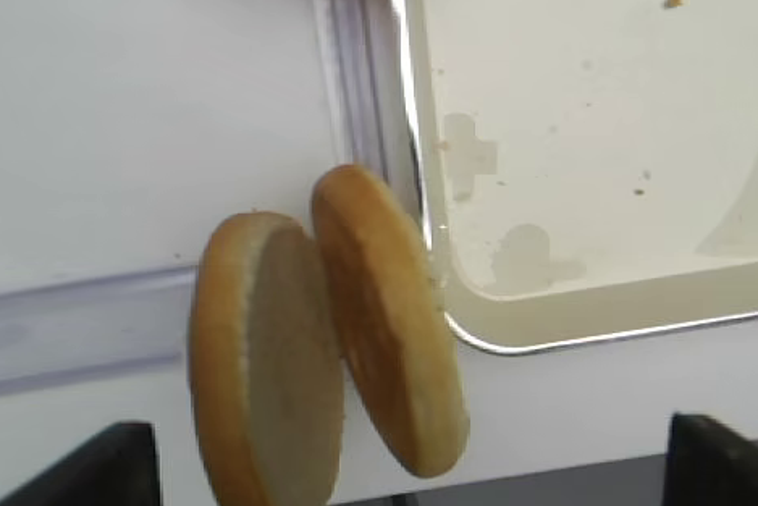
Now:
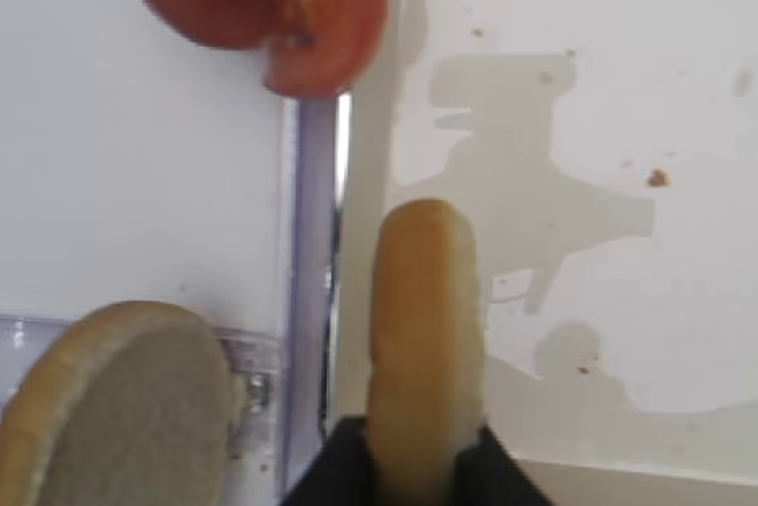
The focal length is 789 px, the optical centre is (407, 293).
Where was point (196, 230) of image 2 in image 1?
[254, 152]
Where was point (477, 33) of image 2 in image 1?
out of view
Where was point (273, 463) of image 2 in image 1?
hidden
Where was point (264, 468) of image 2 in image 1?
hidden
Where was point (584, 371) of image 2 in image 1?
[632, 192]
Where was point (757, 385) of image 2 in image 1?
out of view
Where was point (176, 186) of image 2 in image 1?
[227, 114]
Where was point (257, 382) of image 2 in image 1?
hidden
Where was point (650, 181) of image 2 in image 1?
[657, 4]
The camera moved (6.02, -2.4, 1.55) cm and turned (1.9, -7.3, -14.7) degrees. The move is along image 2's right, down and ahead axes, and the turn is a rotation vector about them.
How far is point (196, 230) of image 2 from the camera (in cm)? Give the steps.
Same point in image 1: (254, 152)
Lens distortion: small
Corrected for the turn = (254, 152) rotated by (-1.9, 7.3, 14.7) degrees = (392, 160)
Disparity in x = 392 - 196 = 196 px
Pixels from centre = 392 - 407 = -15 px
Depth = (focal length × move right - pixels from centre × move ahead) / disparity = (789 × 6.02 - (-15) × 1.55) / 196 = (4749.78 - (-23.25)) / 196 = 4773.03 / 196 = 24.4 cm
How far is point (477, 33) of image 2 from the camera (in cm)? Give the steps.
Same point in image 1: out of view, so can't triangulate
Estimated depth ≈ 21.9 cm
